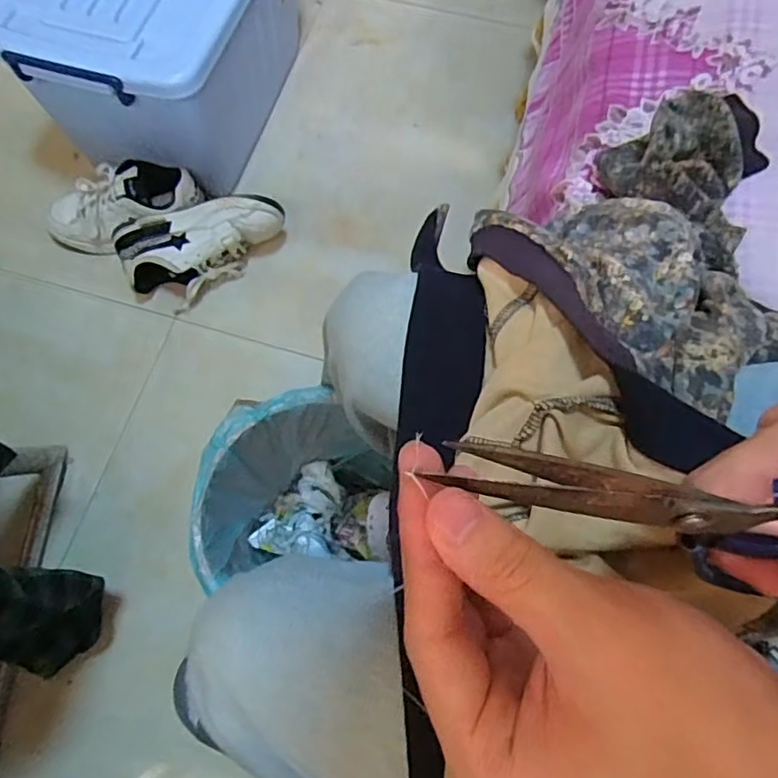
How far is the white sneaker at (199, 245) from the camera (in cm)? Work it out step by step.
Edge pixels: (122, 266), (285, 220)
True size parallel to the image plane ≈ 27.6 cm
Apparent size = √((285 - 122)² + (266 - 220)²) = 169 px
Focal length ≈ 600 px
Distance from the camera = focal length · true size / apparent size = 600 · 27.6 / 169 = 98.0 cm
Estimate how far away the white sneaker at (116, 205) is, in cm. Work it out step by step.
Edge pixels: (54, 240), (180, 168)
True size parallel to the image plane ≈ 24.3 cm
Apparent size = √((180 - 54)² + (240 - 168)²) = 145 px
Distance from the camera = focal length · true size / apparent size = 600 · 24.3 / 145 = 100.6 cm
